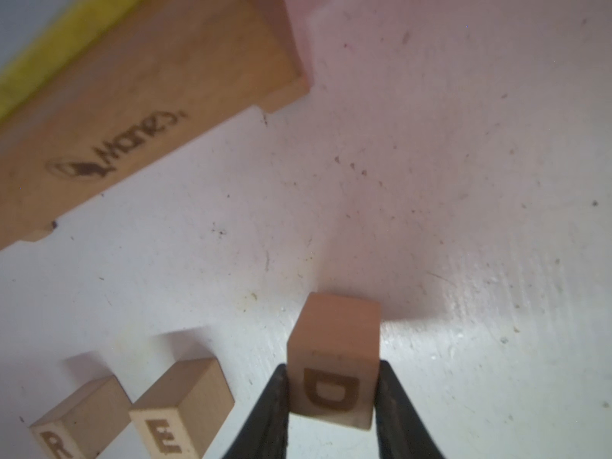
Input: Can you tell me whether the small light-wood cube @ (333, 348) or the light-wood letter block @ (80, 427) is closer to the camera?
A. the light-wood letter block
B. the small light-wood cube
Output: B
Input: To grasp the small light-wood cube @ (333, 348), what opening width is needed?
A. 4.8 cm
B. 1.1 cm
C. 2.9 cm
D. 1.8 cm
Output: C
Input: What's the as-the-crow-flies distance from the small light-wood cube @ (333, 348) to the light-wood letter block @ (80, 427)?
A. 27.7 cm
B. 10.6 cm
C. 6.6 cm
D. 17.2 cm
Output: D
